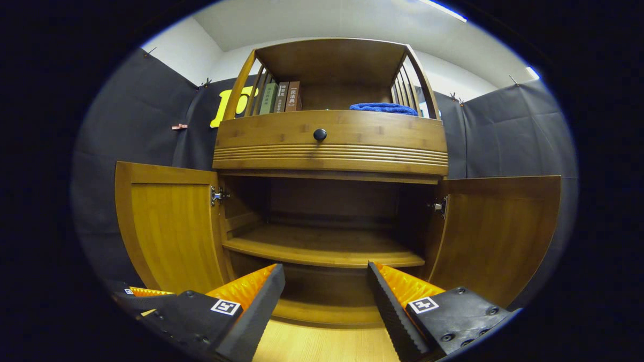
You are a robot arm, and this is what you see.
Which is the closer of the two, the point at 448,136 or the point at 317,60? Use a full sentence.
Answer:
The nearer to the camera, of the point at 448,136 and the point at 317,60, is the point at 317,60.
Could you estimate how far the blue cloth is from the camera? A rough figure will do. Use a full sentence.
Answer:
In this image, the depth of the blue cloth is roughly 42 cm.
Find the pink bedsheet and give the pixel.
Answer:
I can't spot any pink bedsheet.
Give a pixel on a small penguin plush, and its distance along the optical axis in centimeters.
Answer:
I can't find the small penguin plush in this picture.
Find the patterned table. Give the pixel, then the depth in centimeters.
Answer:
I don't see the patterned table anywhere in the frame.
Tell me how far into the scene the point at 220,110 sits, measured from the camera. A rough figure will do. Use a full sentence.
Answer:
The range from the camera to the point at 220,110 is 81 cm.
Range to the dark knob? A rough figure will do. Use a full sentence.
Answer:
Relative to the camera, the dark knob sits at a depth of 33 cm.
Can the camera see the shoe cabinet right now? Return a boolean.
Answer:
True
